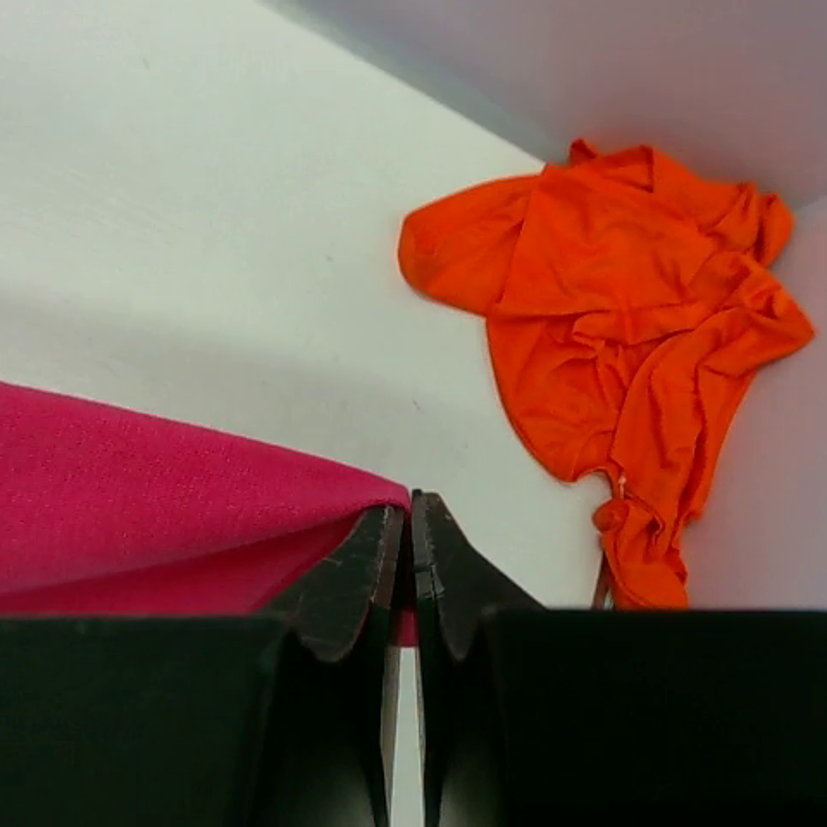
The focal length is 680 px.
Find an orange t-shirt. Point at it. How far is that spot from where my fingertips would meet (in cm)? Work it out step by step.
Where the fingertips would meet: pixel (406, 505), depth ≈ 14.9 cm
Orange t-shirt: pixel (636, 309), depth ≈ 54.2 cm
Forward = object depth - fingertip depth = 54.2 - 14.9 = 39.3 cm
Right of the fingertips ≈ 18.5 cm
Down from the fingertips ≈ -10.2 cm
Distance = √(forward² + right² + down²) = √(39.3² + 18.5² + (-10.2)²) = 44.6 cm
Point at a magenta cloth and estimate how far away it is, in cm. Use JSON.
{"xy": [11, 498], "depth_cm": 15.4}
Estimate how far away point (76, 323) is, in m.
0.411
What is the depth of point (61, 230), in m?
0.417
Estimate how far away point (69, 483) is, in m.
0.155
